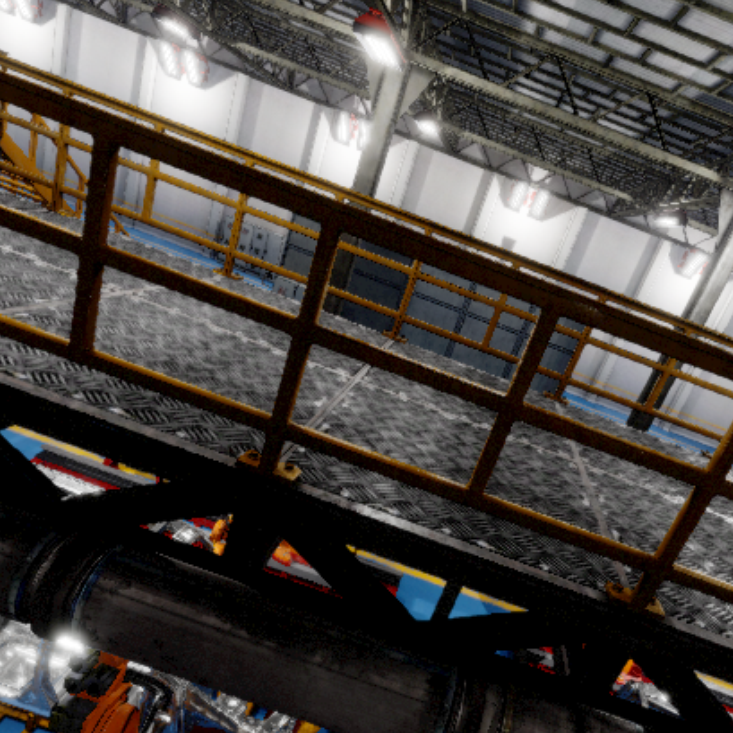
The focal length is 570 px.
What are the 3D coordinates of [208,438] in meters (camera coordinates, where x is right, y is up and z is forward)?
(-0.81, -0.40, 3.10)

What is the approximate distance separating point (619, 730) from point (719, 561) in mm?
1645

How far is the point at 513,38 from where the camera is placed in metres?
11.7

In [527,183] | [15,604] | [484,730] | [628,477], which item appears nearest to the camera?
[484,730]

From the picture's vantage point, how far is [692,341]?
2285 millimetres

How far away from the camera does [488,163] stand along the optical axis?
26506 millimetres

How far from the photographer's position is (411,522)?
2.85 meters

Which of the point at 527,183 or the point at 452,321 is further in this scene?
the point at 527,183

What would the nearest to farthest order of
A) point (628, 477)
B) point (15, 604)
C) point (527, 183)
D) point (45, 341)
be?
point (15, 604)
point (45, 341)
point (628, 477)
point (527, 183)

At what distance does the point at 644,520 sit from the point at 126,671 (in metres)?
3.75

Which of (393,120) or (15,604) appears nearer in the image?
(15,604)

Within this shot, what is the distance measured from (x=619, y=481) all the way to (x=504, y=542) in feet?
6.63

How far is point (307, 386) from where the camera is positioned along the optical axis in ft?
14.2

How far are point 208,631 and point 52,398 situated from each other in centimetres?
139

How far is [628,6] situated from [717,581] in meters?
9.03

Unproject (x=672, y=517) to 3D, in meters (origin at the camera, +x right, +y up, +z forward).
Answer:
(2.36, -1.15, 4.03)

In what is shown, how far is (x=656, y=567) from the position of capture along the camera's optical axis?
2.55 m

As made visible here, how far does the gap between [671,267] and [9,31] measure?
1229 inches

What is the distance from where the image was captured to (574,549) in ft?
10.1

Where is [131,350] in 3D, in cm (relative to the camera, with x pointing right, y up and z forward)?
(-147, 7, 395)

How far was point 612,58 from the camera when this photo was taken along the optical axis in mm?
10765

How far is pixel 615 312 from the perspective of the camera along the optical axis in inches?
91.7

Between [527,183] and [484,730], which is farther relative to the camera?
[527,183]
